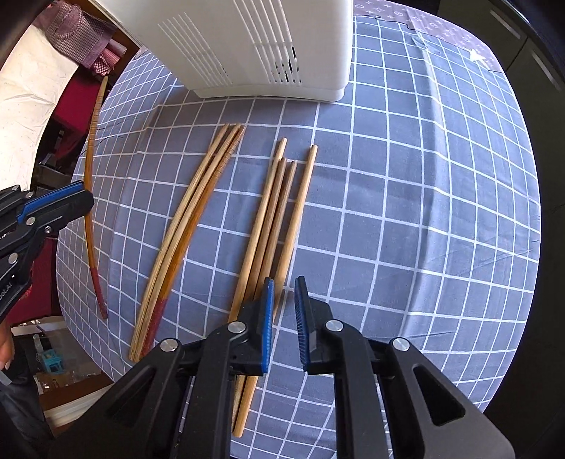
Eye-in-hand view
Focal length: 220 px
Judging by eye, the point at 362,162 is 13 centimetres from the camera.
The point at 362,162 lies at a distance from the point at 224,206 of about 10 centimetres.
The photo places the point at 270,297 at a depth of 10 centimetres.
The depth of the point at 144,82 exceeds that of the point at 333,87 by 8 centimetres.
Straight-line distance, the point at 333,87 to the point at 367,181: 7 centimetres.
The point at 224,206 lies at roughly 15 centimetres from the camera.
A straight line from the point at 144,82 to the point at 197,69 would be 17 centimetres long.
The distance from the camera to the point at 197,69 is 12 centimetres.
